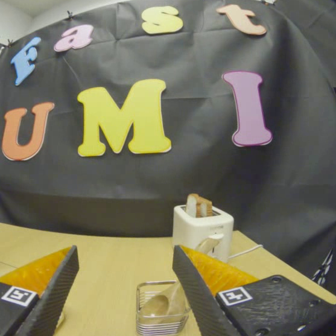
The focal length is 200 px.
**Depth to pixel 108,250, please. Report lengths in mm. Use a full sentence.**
The z-distance from the camera to pixel 108,250 is 549 millimeters.

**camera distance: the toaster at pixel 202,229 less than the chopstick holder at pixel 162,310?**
no

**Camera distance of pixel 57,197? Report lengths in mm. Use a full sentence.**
Along the camera's viewing axis, pixel 57,197 is 683 millimeters out.

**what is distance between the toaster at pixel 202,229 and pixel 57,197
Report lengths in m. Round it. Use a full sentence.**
The toaster at pixel 202,229 and pixel 57,197 sit about 0.57 meters from each other.

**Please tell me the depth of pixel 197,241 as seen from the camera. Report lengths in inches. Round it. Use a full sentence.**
Pixel 197,241 lies at roughly 17 inches from the camera.

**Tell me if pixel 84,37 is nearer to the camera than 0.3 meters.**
no

